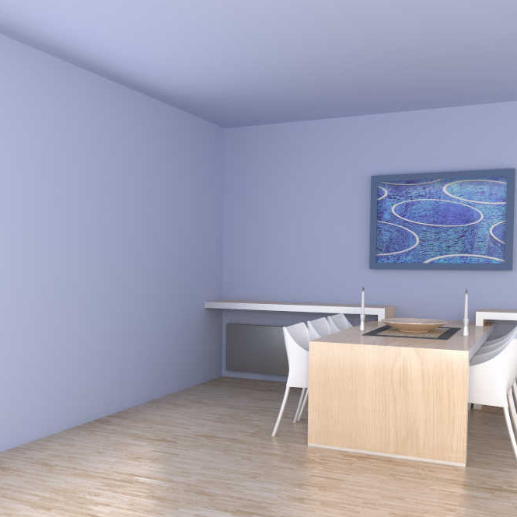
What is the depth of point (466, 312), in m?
5.09
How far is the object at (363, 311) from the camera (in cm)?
547.1
